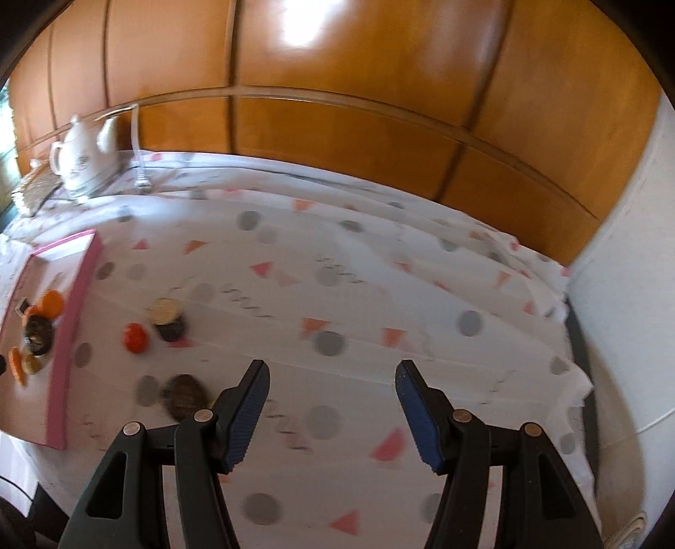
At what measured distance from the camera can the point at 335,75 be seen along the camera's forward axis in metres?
0.275

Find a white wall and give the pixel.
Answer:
(625, 270)

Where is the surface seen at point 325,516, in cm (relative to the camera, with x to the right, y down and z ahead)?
(-0.5, 17.4, 14.9)

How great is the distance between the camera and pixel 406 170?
377 mm

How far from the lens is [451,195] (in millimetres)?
388

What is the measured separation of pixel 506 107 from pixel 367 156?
246 millimetres

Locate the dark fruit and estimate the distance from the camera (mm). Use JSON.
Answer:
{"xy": [182, 397], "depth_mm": 171}

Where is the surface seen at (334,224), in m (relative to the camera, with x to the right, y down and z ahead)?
(0.004, -0.091, 0.328)

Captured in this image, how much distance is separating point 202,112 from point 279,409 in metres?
0.486

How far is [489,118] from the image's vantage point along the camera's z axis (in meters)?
0.265

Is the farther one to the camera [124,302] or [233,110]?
[233,110]

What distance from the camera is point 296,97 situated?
0.314 metres

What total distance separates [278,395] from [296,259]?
0.163m

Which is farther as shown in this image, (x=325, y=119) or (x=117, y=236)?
(x=325, y=119)

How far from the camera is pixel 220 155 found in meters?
0.390

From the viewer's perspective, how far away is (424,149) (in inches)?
13.44

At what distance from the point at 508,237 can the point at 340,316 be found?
33.1 centimetres

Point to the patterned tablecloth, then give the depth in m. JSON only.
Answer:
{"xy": [338, 275], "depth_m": 0.304}

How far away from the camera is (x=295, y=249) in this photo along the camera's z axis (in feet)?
1.042
